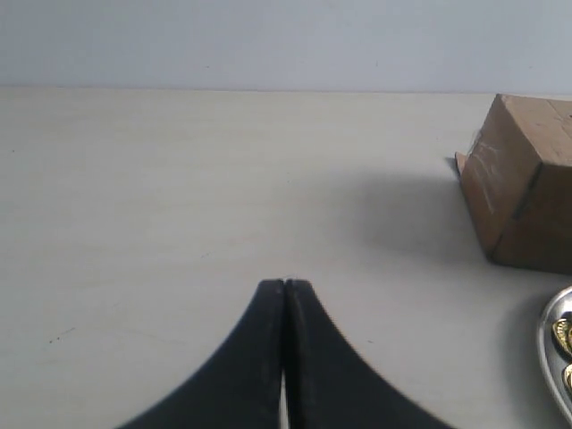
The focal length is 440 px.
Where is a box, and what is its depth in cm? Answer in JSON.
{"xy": [515, 172], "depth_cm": 35.1}
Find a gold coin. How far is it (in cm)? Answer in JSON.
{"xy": [563, 325], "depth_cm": 31.9}
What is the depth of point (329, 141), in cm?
54.0
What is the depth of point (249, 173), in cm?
47.2
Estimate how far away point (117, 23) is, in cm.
58.1
